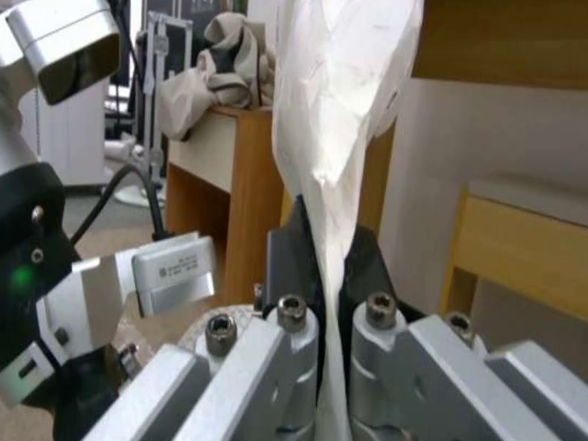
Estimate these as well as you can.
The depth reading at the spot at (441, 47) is 94.9cm.
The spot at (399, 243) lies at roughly 117.6cm from the camera.
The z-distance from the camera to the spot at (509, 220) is 70.0cm.
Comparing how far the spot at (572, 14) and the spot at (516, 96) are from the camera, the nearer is the spot at (572, 14).
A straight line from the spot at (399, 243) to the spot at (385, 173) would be 23.0cm long.
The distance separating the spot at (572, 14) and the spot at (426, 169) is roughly 43.4cm.
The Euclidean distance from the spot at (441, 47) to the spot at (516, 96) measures 20.7cm.
